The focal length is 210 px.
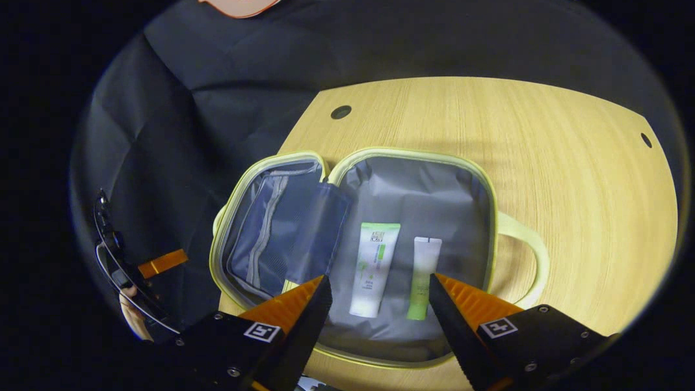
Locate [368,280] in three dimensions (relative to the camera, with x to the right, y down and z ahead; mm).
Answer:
(24, 126, 252)

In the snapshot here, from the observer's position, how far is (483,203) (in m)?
0.220

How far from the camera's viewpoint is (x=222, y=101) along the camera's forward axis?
0.491 m

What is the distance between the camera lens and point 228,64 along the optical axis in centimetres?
37.1

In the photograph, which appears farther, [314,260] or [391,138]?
[391,138]

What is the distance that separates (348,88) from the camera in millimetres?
549

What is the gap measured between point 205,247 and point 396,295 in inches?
31.75

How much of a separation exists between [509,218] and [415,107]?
1.079 ft

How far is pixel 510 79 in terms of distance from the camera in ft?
0.998

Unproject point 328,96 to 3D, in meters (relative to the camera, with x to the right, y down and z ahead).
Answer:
(-0.065, -0.339, 0.572)

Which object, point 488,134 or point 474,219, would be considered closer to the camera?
point 474,219

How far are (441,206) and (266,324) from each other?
26.3cm

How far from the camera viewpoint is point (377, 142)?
15.76 inches

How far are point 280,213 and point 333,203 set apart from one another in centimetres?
12.4

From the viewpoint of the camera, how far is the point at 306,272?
0.241 m

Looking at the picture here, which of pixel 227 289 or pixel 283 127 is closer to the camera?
pixel 227 289

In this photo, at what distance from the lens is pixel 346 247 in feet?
0.985

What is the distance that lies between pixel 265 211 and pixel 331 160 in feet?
0.588

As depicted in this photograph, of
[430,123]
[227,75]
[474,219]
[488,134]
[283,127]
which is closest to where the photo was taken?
[474,219]

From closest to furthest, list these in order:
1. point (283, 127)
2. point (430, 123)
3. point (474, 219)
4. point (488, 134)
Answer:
point (474, 219) → point (488, 134) → point (430, 123) → point (283, 127)

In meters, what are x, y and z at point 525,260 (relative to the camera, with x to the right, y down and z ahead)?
(0.230, 0.101, 0.188)

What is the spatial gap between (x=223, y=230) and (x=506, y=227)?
0.440 m

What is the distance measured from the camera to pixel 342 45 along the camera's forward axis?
361 millimetres
